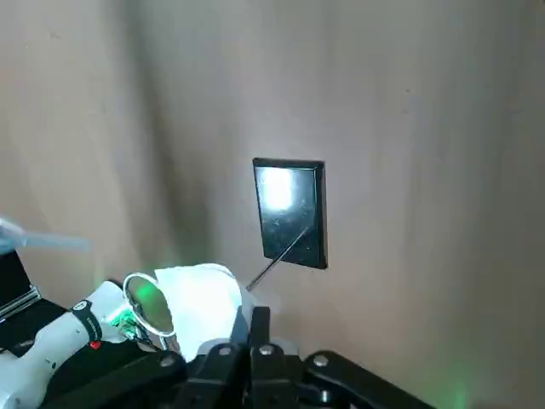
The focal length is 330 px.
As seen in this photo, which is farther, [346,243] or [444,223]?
[346,243]

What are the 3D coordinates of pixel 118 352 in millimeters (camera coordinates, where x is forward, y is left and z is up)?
(1087, 514, -486)

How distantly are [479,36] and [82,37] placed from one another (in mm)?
739

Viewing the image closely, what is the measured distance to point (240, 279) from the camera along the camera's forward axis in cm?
75.7

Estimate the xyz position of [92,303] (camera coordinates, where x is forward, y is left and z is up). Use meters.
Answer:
(0.978, 0.542, -0.292)

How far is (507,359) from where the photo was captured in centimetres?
52.3

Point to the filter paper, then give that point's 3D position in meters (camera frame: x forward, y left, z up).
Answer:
(200, 297), at (0.173, 0.038, -0.048)

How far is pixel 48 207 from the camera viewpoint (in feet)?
3.525

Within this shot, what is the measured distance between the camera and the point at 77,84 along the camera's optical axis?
76.3 cm

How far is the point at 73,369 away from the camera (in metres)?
1.032

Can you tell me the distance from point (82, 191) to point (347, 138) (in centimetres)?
78.7

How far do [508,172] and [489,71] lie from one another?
131 millimetres

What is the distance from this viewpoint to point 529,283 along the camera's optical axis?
0.465 metres

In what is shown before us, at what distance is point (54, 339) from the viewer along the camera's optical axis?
2.912ft

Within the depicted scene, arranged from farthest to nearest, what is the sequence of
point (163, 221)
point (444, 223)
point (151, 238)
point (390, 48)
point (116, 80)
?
1. point (151, 238)
2. point (163, 221)
3. point (116, 80)
4. point (444, 223)
5. point (390, 48)

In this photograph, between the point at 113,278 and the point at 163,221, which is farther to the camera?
the point at 113,278

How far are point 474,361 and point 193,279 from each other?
58.0 cm

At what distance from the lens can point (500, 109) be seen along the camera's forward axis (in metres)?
0.402
